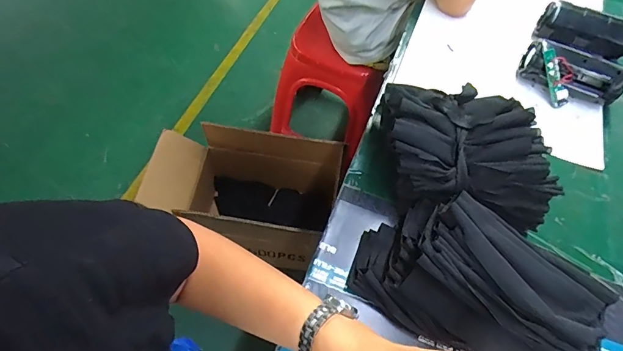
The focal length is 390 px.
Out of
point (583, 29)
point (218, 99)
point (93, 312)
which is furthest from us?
point (218, 99)

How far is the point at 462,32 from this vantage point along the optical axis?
2.229ft

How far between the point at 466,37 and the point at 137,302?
658mm

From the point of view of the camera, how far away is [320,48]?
100.2cm

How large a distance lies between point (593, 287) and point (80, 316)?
44.4 centimetres

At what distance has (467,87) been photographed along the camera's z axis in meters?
0.536

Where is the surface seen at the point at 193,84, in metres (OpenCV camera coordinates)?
(-0.458, -0.353, 1.520)

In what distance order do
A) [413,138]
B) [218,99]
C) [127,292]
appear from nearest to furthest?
[127,292] < [413,138] < [218,99]

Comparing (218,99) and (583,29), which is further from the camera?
(218,99)

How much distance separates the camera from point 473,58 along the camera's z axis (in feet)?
2.147

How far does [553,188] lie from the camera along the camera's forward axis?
0.434 metres

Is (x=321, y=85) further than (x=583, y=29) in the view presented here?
Yes

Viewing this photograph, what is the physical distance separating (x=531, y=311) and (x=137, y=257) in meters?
0.341

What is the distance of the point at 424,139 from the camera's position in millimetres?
453

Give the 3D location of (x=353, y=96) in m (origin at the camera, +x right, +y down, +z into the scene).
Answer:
(0.116, -0.214, 1.066)

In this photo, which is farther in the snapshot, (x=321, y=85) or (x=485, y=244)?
(x=321, y=85)

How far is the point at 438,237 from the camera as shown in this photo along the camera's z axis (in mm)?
397

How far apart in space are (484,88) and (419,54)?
0.118m

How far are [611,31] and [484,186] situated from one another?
15.97 inches

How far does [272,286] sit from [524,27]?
2.159 feet

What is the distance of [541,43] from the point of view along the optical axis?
604mm

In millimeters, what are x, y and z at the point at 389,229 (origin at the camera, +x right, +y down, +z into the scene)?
(96, 66, 479)

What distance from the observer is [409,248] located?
425mm
